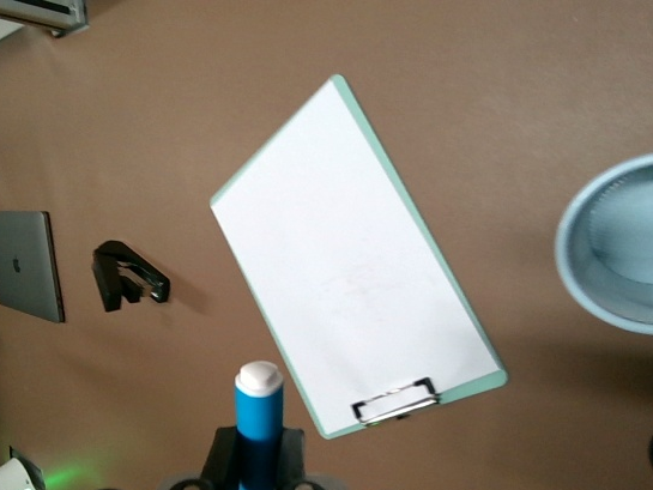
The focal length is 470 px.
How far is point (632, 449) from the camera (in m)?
0.331
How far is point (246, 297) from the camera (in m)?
0.554
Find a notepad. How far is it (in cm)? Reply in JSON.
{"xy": [381, 340], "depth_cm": 44.3}
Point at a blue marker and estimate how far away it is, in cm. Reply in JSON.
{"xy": [259, 382], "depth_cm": 14.9}
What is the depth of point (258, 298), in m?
0.539
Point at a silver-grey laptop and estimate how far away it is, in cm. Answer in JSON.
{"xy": [19, 240], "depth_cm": 91.1}
